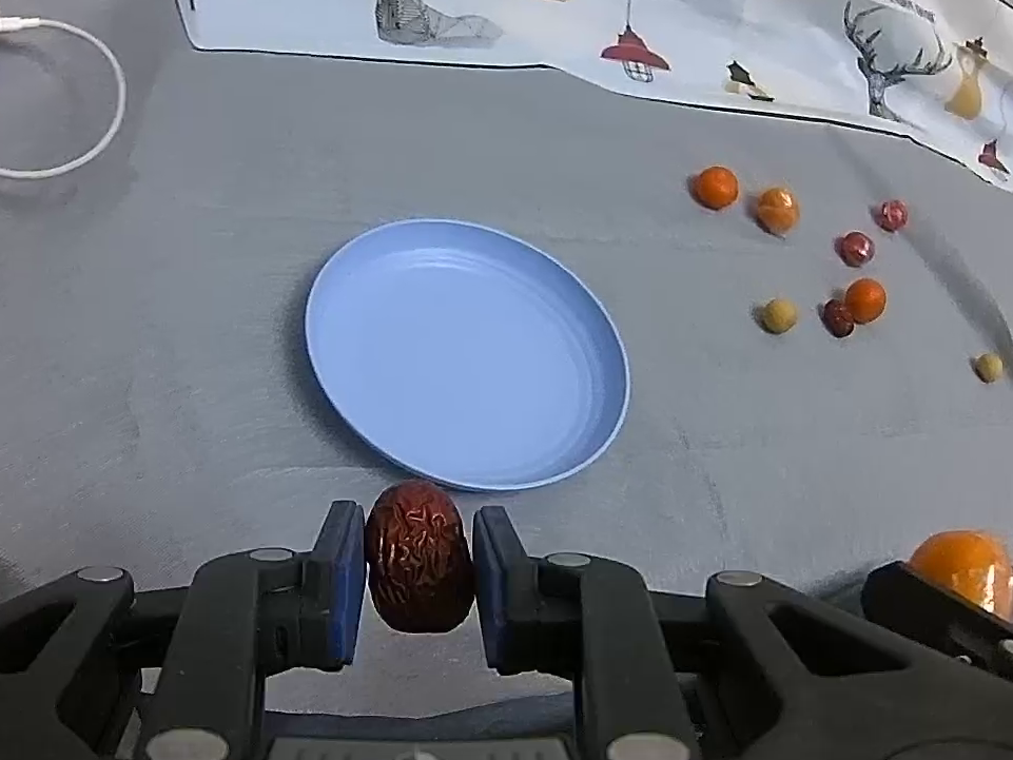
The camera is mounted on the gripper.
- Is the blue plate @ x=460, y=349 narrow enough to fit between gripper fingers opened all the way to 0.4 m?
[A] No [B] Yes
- B
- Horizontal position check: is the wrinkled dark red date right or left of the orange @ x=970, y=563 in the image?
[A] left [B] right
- A
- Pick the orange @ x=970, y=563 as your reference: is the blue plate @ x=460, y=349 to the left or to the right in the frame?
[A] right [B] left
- B
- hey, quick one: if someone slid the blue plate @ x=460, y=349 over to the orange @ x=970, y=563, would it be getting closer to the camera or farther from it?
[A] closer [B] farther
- A
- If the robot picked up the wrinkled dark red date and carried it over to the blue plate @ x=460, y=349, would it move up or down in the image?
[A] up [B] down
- A
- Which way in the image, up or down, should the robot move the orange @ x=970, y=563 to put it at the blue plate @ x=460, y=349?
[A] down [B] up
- B
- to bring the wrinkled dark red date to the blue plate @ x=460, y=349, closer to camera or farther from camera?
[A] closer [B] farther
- B
